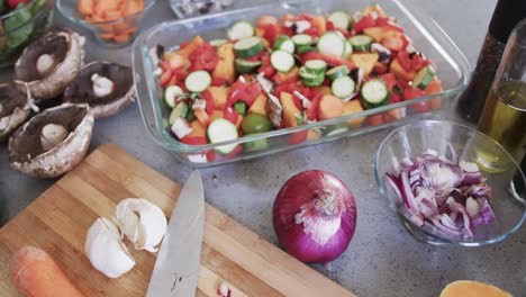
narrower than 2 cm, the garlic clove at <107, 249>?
no
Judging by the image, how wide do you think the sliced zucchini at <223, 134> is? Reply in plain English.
I'd say 3.5 cm.
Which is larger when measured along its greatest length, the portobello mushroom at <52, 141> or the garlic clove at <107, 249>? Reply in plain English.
The portobello mushroom is the bigger object.
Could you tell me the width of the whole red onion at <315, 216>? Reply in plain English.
I'd estimate 7.9 cm.
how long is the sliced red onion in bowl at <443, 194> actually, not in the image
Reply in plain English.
I'd say 9.8 cm.
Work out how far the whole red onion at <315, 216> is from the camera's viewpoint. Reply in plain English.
It's roughly 62.1 cm from the lens.
